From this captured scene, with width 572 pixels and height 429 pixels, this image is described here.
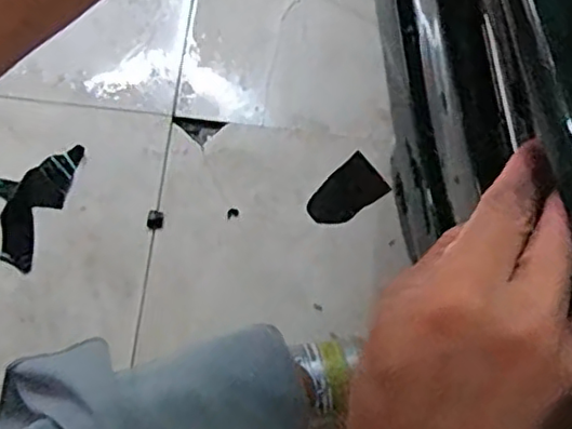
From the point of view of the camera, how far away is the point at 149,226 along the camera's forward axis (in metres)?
0.832

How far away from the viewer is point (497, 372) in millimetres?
201

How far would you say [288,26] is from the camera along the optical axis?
0.958 m

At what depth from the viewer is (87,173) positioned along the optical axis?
2.771 ft

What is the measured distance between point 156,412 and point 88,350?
87mm

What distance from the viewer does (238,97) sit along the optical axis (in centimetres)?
90.8

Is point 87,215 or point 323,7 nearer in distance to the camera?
point 87,215

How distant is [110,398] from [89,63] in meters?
0.576

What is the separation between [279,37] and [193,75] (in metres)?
0.138

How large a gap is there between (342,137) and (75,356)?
1.599ft

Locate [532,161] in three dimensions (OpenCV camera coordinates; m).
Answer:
(0.087, -0.019, 0.238)

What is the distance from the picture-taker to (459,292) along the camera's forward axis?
0.668 ft

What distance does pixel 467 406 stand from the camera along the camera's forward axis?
207 millimetres

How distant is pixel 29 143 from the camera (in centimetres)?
84.6

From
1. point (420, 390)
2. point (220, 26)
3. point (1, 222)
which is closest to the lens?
point (420, 390)

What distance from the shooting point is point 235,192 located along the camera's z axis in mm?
857

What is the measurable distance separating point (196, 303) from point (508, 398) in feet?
2.085

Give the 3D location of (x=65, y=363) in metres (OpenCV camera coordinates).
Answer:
(-0.167, 0.113, 0.508)

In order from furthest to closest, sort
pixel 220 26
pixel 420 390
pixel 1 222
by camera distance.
1. pixel 220 26
2. pixel 1 222
3. pixel 420 390

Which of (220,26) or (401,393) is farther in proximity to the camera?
(220,26)

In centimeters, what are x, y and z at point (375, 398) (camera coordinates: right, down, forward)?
(3.0, 6.1, 22.3)

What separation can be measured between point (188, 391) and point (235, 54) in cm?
56.8

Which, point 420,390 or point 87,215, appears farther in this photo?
point 87,215
